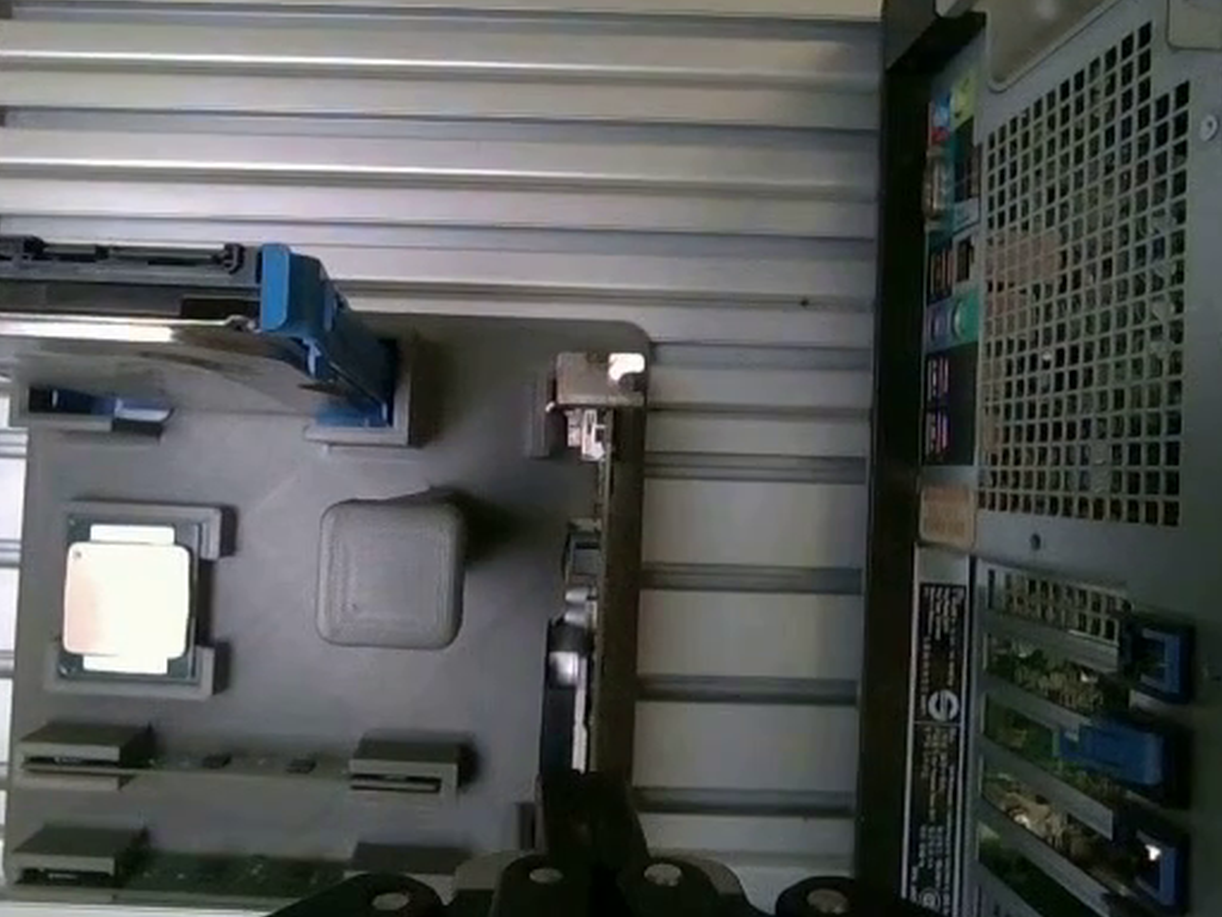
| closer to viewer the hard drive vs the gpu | hard drive |
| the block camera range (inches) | 7.4 |
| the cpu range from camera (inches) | 12.4 |
